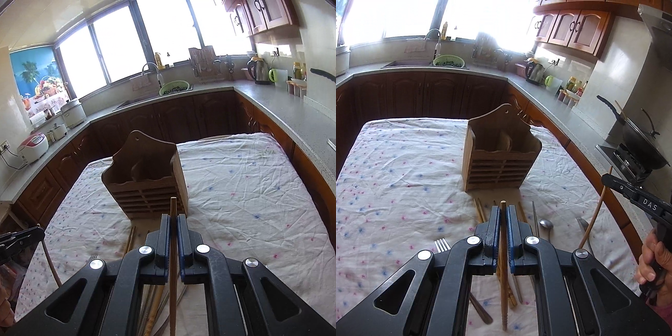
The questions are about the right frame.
Q1. depth of the metal spoon at (546,225) relative to the spot at (390,265), how much more
[A] 30.4 centimetres
[B] 15.8 centimetres
A1. B

Q2. camera to the wooden utensil holder at (500,157) distance pls
[A] 59.0 centimetres
[B] 8.2 centimetres
[C] 15.9 centimetres
[D] 30.6 centimetres
A2. D

Q3. What is the depth value of the fork at (583,225)?
[A] 80.0 centimetres
[B] 175.5 centimetres
[C] 36.5 centimetres
[D] 385.0 centimetres
A3. C

Q4. Estimate the distance that separates the metal spoon at (546,225) and the wooden utensil holder at (500,157).
[A] 5.5 centimetres
[B] 18.3 centimetres
[C] 10.0 centimetres
[D] 3.0 centimetres
A4. B

Q5. Which is the far one, the spot at (451,241) or the big table at (393,168)?
[A] the big table at (393,168)
[B] the spot at (451,241)
A5. A

Q6. Checking: how far is the spot at (381,113) from my camera right now?
[A] 27.1 centimetres
[B] 106.7 centimetres
[C] 53.8 centimetres
A6. B

